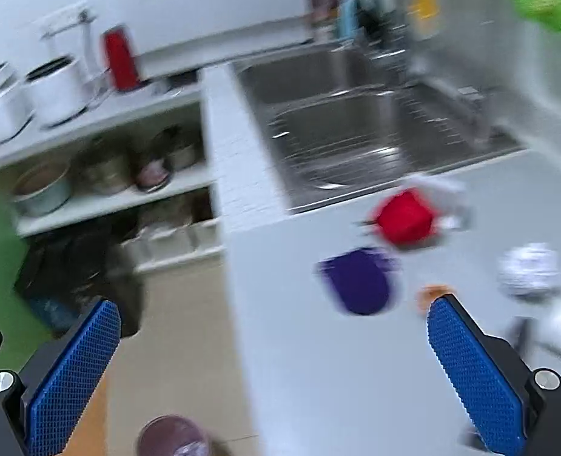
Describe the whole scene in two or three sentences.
This is a kitchen seen from above a pale countertop, with a metal sink at the back and a few small items on the counter, including a red one, a dark purple one and a crumpled white one. To the left, open shelves hold pots and other containers above a tiled floor. Two blue gripper fingers show at the left and right edges of the view.
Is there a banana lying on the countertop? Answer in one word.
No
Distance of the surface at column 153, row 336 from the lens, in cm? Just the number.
135.1
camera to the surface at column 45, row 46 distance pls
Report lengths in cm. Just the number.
113.0
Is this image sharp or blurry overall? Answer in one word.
Blurry
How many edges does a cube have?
Twelve edges
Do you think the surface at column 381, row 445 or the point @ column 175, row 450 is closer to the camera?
surface at column 381, row 445
